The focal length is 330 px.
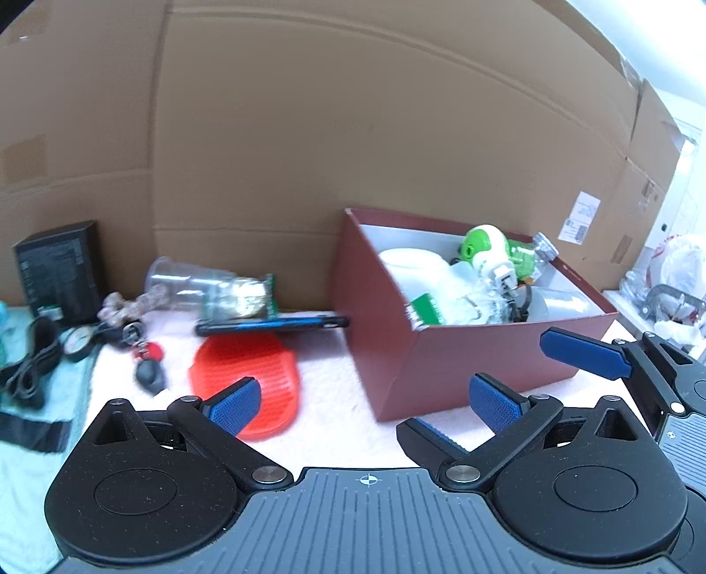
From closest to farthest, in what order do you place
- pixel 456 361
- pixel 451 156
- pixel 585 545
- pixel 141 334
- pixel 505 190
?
pixel 585 545 < pixel 456 361 < pixel 141 334 < pixel 451 156 < pixel 505 190

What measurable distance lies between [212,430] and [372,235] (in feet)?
0.965

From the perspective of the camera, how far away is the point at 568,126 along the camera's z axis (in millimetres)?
333

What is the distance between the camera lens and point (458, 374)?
9.54 inches

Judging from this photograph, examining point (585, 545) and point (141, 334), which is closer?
point (585, 545)

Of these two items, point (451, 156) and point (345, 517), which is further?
point (451, 156)

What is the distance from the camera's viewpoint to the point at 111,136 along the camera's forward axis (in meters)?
0.210

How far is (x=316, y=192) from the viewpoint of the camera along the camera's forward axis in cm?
30.8

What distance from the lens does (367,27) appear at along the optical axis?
22.2 cm

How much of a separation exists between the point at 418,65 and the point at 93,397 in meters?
0.417

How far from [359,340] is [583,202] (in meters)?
0.420

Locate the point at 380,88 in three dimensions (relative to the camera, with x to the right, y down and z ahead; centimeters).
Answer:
(1.4, -19.7, 26.2)

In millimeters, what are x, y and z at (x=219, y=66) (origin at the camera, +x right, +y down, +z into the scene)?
(-125, -200, 211)

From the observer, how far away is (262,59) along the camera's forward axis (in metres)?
0.218

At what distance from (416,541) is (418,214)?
1.130 ft

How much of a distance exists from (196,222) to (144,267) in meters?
0.082

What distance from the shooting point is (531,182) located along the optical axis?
37.4 centimetres

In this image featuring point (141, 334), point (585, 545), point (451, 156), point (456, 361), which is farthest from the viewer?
point (451, 156)

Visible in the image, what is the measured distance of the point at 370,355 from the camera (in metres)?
0.263

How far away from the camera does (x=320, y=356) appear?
11.91 inches

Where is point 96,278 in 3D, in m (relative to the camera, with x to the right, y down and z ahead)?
(-0.267, -0.022, 0.249)

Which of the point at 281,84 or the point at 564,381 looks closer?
the point at 281,84

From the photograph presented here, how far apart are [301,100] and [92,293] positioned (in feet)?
0.887
